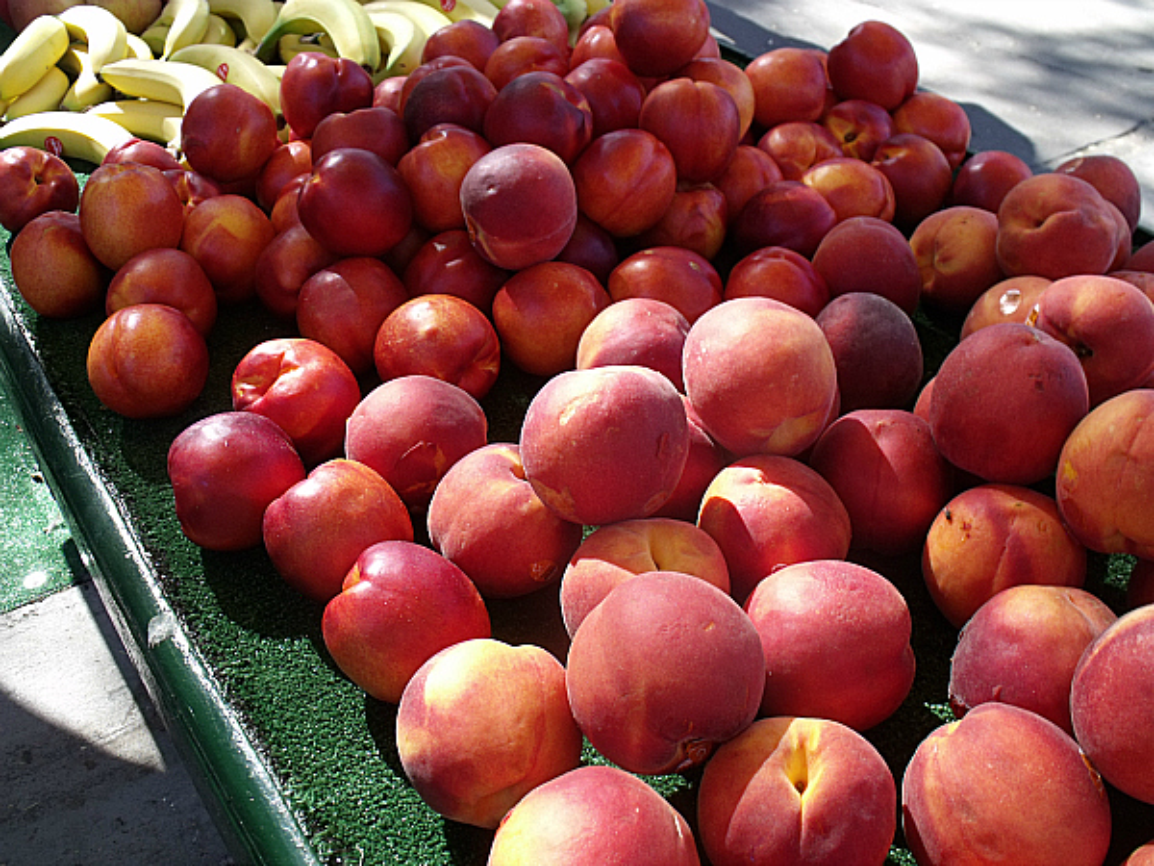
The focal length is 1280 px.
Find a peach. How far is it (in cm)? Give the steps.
Location: (664, 672)
Edges: (602, 755), (724, 593)
Apparent size = sqrt((724 - 602)^2 + (755 - 593)^2) = 203 px
Actual size ≈ 8.4 cm
Depth = focal length * actual size / apparent size = 1280 * 8.4 / 203 = 53.0 cm
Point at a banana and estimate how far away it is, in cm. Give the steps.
Location: (158, 79)
Edges: (100, 74), (218, 83)
Apparent size = sqrt((218 - 100)^2 + (83 - 74)^2) = 118 px
Actual size ≈ 9.6 cm
Depth = focal length * actual size / apparent size = 1280 * 9.6 / 118 = 104.1 cm
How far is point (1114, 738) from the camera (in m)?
0.519
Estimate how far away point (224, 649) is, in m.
0.633
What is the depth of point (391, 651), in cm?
58.6
